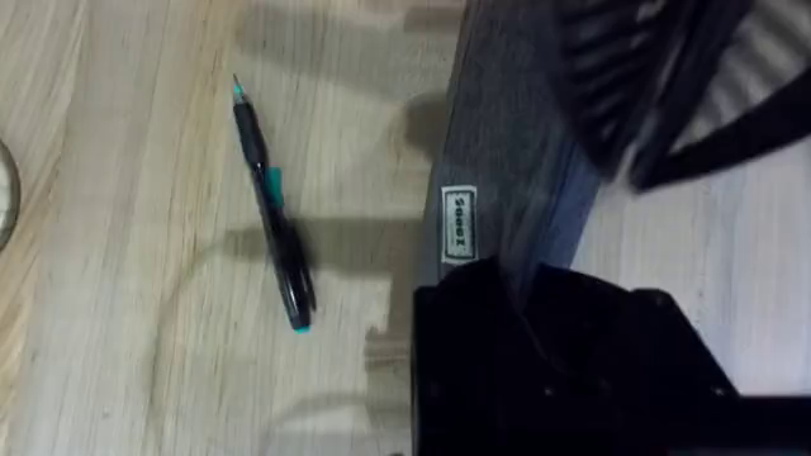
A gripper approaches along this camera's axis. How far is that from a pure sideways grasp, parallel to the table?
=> 84°
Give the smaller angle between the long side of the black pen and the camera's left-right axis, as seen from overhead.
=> 72°
